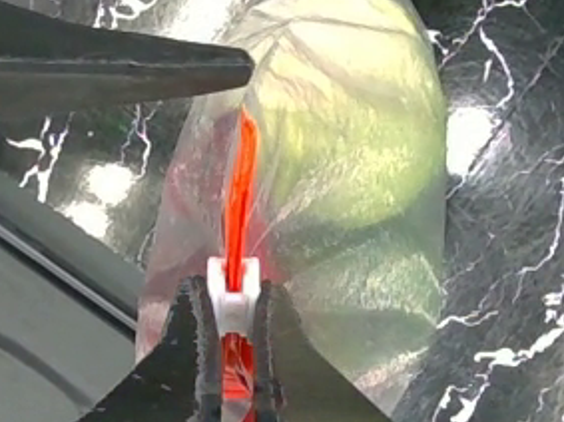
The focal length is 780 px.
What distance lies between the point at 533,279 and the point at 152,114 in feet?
0.743

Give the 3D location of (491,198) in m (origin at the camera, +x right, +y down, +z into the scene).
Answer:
(0.110, -0.007, 0.416)

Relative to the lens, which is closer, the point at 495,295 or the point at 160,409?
the point at 160,409

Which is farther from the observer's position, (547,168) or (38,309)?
(38,309)

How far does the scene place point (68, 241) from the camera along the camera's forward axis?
466mm

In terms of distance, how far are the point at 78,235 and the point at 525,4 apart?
28.0cm

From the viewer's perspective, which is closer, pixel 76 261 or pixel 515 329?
pixel 515 329

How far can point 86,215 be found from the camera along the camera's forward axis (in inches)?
18.04

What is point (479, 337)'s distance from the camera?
43.1 centimetres

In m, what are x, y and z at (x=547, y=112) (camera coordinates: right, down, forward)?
(0.135, -0.050, 0.403)

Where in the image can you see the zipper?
(248, 182)

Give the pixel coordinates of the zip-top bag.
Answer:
[397, 261]

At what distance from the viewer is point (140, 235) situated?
1.489 feet

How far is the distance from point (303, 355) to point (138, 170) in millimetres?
354

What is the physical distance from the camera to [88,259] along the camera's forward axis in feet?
1.527

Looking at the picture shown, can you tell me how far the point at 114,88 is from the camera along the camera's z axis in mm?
155

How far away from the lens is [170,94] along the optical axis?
164mm

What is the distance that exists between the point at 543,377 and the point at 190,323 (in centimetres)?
35.3

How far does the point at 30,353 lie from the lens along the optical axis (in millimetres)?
478
